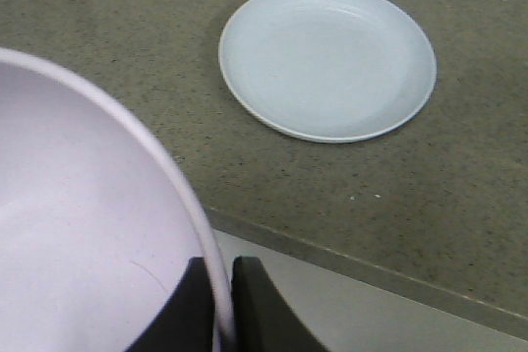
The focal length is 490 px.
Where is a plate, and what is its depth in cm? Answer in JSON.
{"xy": [322, 59], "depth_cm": 53.9}
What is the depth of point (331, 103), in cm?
50.5
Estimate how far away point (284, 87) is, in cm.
51.7
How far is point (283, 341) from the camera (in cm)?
8.0
